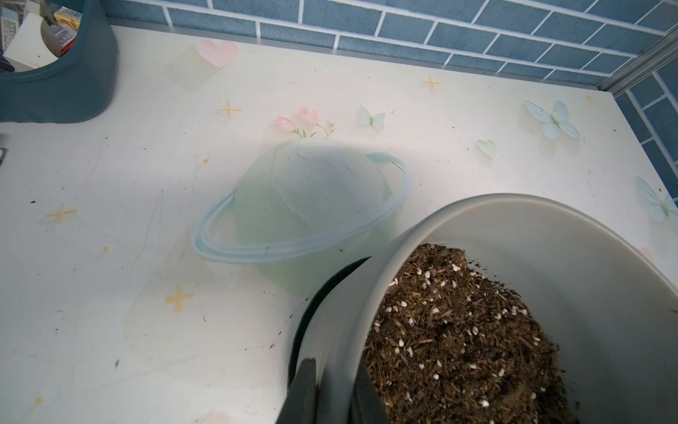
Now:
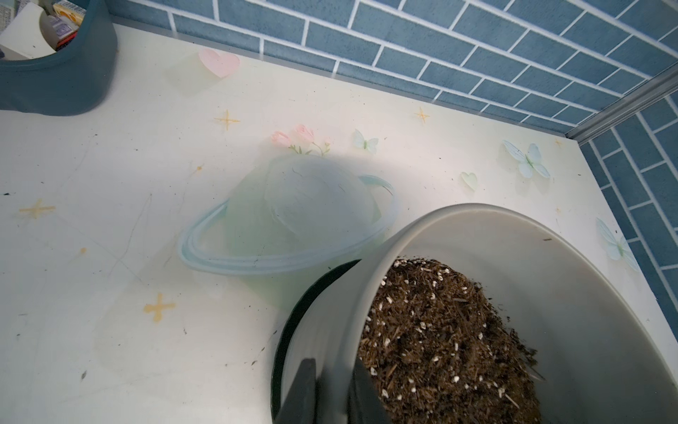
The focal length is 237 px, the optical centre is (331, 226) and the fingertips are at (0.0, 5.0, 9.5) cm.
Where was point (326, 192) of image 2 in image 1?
[334, 174]
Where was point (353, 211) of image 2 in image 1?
[362, 191]
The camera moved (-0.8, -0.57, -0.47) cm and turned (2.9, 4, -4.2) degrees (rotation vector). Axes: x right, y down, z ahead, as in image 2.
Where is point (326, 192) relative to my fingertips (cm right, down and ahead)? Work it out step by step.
Same point in image 1: (334, 174)
Lens distortion: small
With the camera's turn undone = (334, 174) rotated by (-2.9, -4, 4.2) degrees = (321, 186)
Disparity in y = 186 - 192 = -6 px, too small to triangulate
Depth ≈ 30.9 cm
Right of the camera ≈ -0.6 cm
Down from the camera ≈ -4.1 cm
Offset = (right, down, depth) - fingertips = (-0.6, -4.1, 30.9) - (0.0, 5.0, 9.5) = (-0.6, -9.1, 21.4) cm
Would the fingertips close on that exact spot? no
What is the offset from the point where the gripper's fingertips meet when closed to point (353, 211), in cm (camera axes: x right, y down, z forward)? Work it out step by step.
Same point in image 1: (362, 191)
Lens distortion: small
With the camera's turn undone = (362, 191) rotated by (-2.9, -4, 4.2) degrees = (347, 205)
Disparity in x = 347 - 353 = -6 px, too small to triangulate
Depth ≈ 31.1 cm
Right of the camera ≈ 2.9 cm
Down from the camera ≈ -1.8 cm
Offset = (right, down, depth) - fingertips = (2.9, -1.8, 31.1) - (0.0, 5.0, 9.5) = (2.9, -6.8, 21.6) cm
Would the fingertips close on that exact spot? no
